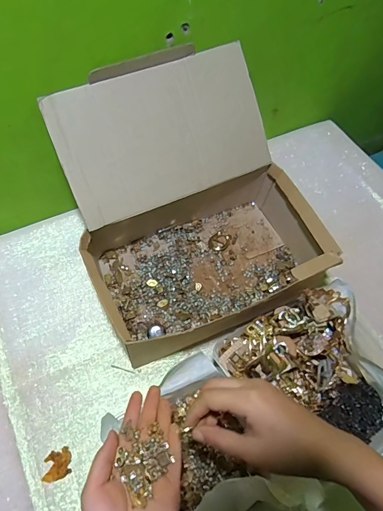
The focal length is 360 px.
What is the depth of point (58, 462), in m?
0.457
